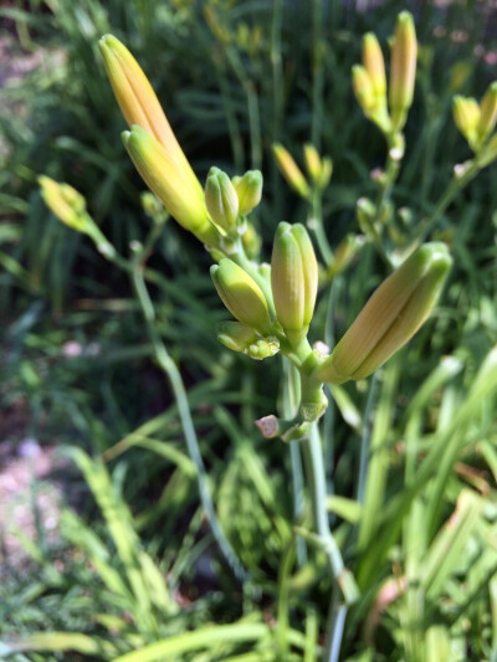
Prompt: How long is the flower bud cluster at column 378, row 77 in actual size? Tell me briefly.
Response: My estimate is 0.070 metres.

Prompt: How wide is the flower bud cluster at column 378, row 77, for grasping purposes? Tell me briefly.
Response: 0.038 metres wide.

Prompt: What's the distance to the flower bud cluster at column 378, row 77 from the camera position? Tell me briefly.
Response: About 0.537 metres from the camera.

